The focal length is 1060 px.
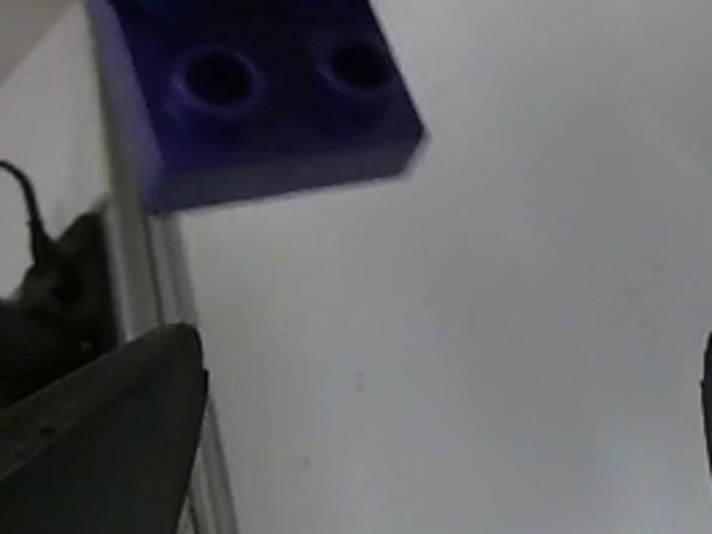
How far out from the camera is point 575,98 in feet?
1.33

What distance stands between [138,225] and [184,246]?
0.04 metres

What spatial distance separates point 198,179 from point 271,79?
0.01 m

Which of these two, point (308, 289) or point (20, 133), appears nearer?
point (308, 289)

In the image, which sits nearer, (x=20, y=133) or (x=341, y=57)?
(x=341, y=57)

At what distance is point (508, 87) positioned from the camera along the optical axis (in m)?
0.43

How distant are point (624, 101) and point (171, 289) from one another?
26.9 cm

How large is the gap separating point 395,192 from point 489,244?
2.56 inches

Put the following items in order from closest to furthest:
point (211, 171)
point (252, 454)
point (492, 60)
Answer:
point (211, 171) → point (492, 60) → point (252, 454)

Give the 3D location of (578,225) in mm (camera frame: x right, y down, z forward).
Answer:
(82, -15, 384)

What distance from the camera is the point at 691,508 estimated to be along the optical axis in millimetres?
318

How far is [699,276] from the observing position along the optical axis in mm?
340

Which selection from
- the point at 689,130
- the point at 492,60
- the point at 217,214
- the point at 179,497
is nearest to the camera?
the point at 179,497

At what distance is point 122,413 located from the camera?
0.400 ft

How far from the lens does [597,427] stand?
351 millimetres

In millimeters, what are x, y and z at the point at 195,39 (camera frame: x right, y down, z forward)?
(-17, -25, 116)

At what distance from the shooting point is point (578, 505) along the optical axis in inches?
13.67

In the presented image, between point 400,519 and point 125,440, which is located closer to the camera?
point 125,440

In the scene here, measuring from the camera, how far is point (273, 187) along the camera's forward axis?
11.8 cm

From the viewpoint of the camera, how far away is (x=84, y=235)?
62.2 cm

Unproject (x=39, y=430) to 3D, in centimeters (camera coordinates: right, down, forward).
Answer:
(-3.0, 1.6, 10.7)

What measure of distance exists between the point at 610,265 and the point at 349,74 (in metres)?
0.27

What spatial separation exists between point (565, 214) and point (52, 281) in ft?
1.09
